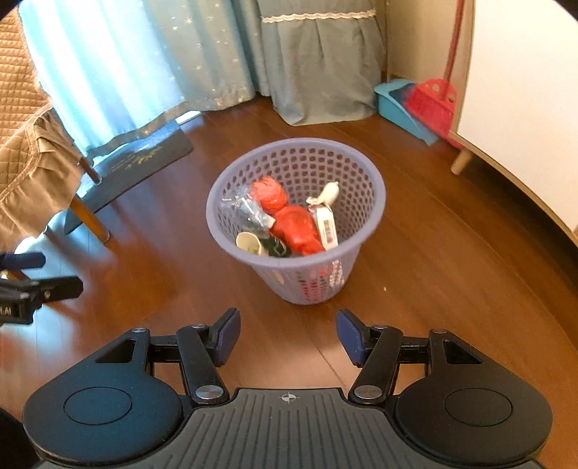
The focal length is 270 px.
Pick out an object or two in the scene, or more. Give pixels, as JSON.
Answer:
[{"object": "basket", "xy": [376, 213]}]

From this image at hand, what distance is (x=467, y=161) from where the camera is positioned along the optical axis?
565 mm

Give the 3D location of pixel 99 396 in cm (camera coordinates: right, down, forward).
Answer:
(-4.8, 3.6, 4.6)

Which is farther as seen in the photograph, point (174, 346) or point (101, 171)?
point (101, 171)

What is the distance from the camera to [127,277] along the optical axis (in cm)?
63.2

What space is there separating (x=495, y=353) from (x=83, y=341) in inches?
38.33

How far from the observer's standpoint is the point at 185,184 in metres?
0.793

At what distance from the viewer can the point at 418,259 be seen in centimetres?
49.4

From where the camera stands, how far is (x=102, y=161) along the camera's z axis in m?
1.027

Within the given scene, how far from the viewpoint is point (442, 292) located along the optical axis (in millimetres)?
450

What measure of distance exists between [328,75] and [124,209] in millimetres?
824

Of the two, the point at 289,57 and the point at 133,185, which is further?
the point at 133,185

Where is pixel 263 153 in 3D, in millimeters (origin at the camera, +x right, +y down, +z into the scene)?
(-45, -146, 391)

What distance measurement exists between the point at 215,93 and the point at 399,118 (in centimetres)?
72.2

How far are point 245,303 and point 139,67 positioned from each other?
0.991 meters

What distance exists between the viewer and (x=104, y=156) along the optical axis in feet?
3.372

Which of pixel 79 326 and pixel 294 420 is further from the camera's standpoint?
pixel 79 326

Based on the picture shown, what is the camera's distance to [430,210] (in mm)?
558
